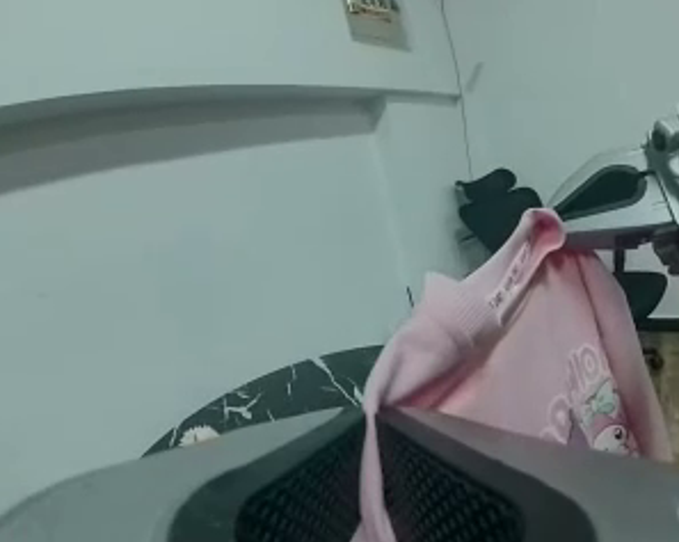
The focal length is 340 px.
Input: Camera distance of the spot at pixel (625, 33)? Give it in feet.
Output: The z-distance from the camera to the spot at pixel (625, 33) is 3.6ft.
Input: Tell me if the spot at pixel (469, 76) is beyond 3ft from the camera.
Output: Yep.
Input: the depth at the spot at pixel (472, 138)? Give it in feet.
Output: Along the camera's viewing axis, the spot at pixel (472, 138) is 5.9ft out.
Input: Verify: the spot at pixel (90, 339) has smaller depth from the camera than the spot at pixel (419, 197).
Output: Yep.
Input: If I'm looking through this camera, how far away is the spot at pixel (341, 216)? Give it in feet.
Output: The camera is separated from the spot at pixel (341, 216) by 4.5ft.
